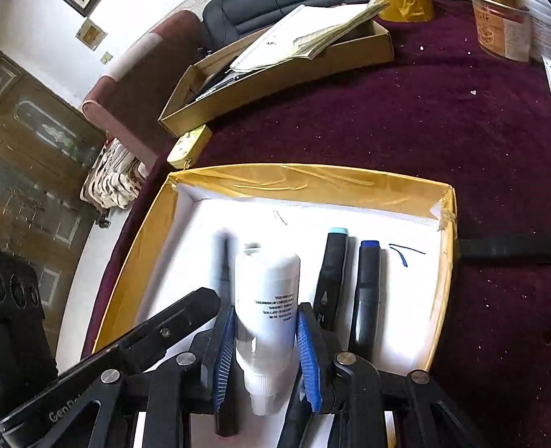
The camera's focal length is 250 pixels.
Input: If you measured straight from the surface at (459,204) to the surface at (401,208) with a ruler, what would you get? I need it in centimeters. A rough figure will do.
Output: 5 centimetres.
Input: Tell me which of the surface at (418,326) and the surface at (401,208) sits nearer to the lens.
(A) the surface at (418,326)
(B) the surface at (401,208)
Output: A
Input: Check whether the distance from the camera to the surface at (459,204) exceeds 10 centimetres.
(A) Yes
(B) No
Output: A
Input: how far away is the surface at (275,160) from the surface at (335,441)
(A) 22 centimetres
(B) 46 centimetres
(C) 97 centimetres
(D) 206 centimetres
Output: A
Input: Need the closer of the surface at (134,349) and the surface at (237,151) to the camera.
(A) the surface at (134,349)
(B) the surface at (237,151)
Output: A
